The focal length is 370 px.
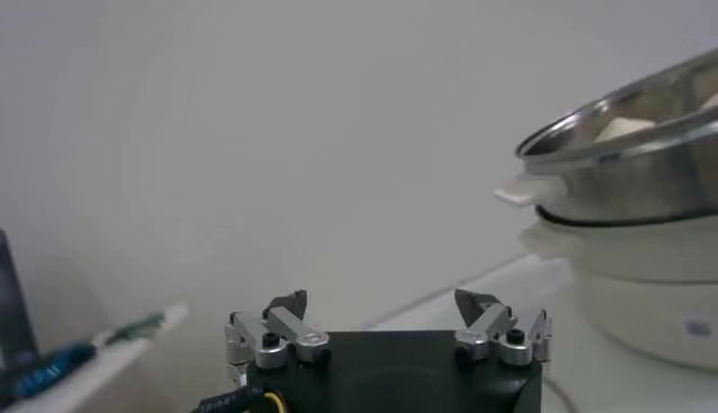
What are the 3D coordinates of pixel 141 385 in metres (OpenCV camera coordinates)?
(-0.452, 0.359, 0.747)

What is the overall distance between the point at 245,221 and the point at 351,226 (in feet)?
0.66

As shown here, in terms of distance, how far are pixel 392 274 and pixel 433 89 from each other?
0.34m

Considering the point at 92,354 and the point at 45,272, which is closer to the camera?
the point at 92,354

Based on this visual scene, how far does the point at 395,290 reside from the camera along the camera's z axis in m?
0.70

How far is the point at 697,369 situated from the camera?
316mm

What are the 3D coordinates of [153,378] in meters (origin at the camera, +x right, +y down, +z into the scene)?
(-0.428, 0.343, 0.745)

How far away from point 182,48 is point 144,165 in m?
0.22

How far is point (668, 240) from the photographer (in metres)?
0.28

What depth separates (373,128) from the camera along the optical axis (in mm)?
654

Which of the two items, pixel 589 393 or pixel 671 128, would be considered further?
pixel 589 393

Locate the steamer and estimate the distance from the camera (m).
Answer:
[628, 181], 0.281 m

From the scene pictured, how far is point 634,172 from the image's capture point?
276 millimetres

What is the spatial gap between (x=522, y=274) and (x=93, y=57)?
83.1cm

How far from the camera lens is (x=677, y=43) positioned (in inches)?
23.92

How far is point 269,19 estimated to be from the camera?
2.055 ft

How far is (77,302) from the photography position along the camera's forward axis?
2.377ft

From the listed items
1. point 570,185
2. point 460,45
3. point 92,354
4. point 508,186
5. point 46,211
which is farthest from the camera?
point 46,211
